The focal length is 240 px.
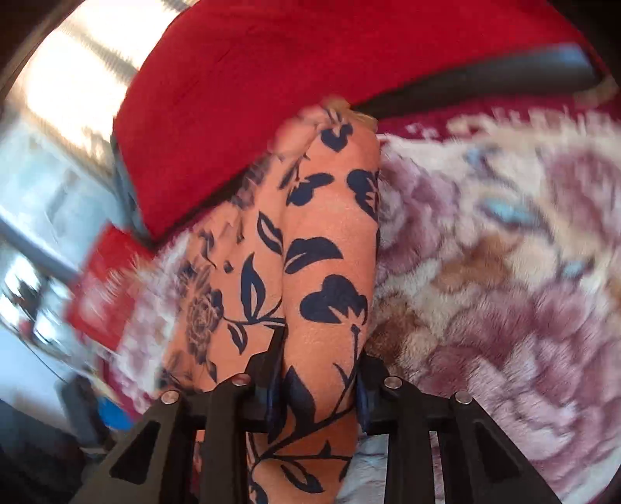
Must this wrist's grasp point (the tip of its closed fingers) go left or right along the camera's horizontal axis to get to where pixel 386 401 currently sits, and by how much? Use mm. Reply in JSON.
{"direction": "right", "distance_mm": 22}

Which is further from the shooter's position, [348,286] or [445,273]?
[445,273]

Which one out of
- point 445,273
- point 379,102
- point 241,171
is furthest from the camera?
point 241,171

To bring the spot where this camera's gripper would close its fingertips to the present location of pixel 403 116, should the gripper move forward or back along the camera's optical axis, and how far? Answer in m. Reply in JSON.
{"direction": "forward", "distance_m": 0.106}

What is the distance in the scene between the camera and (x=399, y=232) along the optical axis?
0.518 feet

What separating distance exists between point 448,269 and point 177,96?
62.8 cm

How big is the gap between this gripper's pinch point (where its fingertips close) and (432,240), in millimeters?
96

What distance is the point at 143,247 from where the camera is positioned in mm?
550

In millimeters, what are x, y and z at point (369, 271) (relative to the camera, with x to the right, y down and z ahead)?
(21, 0, 91)

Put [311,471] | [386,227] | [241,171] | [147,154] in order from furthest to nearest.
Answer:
[147,154], [241,171], [386,227], [311,471]

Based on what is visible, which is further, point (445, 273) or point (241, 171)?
point (241, 171)

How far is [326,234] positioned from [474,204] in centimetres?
12.0

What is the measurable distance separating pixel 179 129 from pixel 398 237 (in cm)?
55.8

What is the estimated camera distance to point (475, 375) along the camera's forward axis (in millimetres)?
86

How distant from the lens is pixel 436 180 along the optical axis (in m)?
0.16

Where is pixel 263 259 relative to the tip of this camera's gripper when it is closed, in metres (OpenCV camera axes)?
(-0.030, -0.044, 0.004)

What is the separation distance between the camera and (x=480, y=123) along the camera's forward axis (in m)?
0.16

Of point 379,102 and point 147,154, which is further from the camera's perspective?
point 147,154

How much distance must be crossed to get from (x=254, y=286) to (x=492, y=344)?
5.22 inches

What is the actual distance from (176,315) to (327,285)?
316 mm

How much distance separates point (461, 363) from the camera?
9.3cm

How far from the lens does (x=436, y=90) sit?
0.721 feet

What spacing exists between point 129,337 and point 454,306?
61.5 centimetres

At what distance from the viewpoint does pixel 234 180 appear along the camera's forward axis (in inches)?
17.21

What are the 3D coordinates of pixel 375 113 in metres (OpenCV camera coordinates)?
(0.086, -0.226, 0.276)

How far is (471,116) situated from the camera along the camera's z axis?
0.17 meters

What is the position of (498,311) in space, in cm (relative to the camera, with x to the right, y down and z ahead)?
(9.6, 2.0, 9.5)
